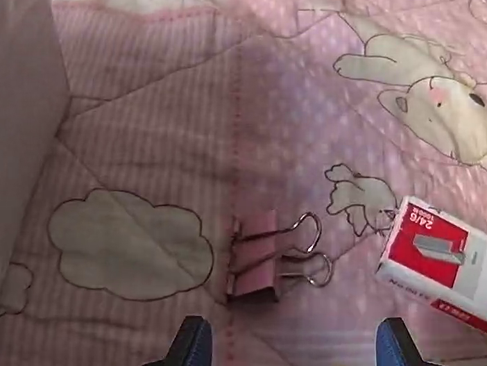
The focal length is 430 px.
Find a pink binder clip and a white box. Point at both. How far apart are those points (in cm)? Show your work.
Pink binder clip: at (255, 271), depth ≈ 15.9 cm
White box: at (463, 271), depth ≈ 16.0 cm
Gap in the image plane ≈ 8.2 cm
Depth gap = 16.0 - 15.9 = 0.1 cm
Distance = sqrt(gap in the image plane^2 + depth gap^2) = sqrt(8.2^2 + 0.1^2) = 8.2 cm
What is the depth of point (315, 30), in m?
0.239
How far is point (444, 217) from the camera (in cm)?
17.2
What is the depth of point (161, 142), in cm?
18.1
